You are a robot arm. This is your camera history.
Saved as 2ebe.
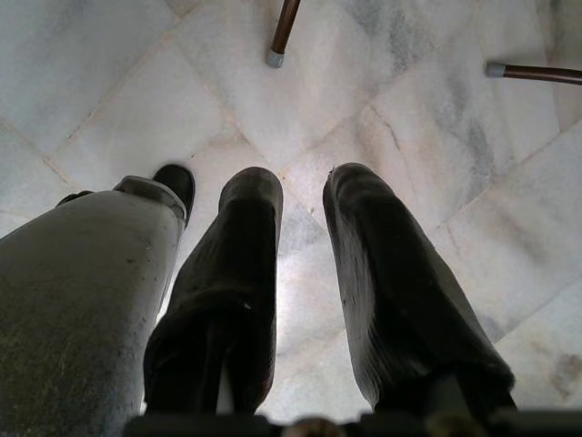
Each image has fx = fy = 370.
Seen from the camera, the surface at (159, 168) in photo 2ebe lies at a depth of 60 cm.
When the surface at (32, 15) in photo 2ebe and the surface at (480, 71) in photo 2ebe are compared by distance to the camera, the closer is the surface at (32, 15) in photo 2ebe.
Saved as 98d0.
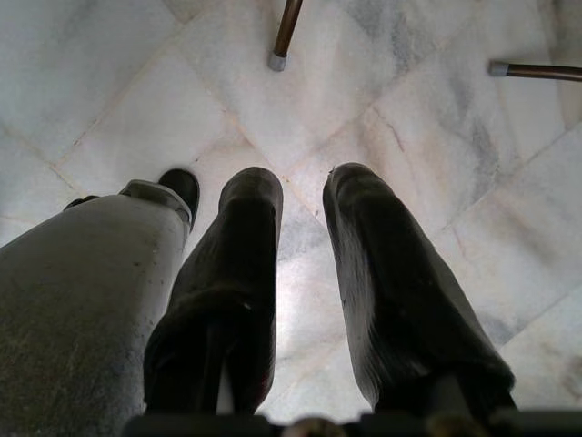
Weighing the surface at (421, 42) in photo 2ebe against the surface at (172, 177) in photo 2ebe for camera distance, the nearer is the surface at (172, 177) in photo 2ebe.
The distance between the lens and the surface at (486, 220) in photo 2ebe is 75 cm.
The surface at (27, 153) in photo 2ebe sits 57 cm from the camera.
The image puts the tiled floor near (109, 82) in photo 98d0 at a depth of 57 cm.
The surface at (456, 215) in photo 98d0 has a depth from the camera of 73 cm.
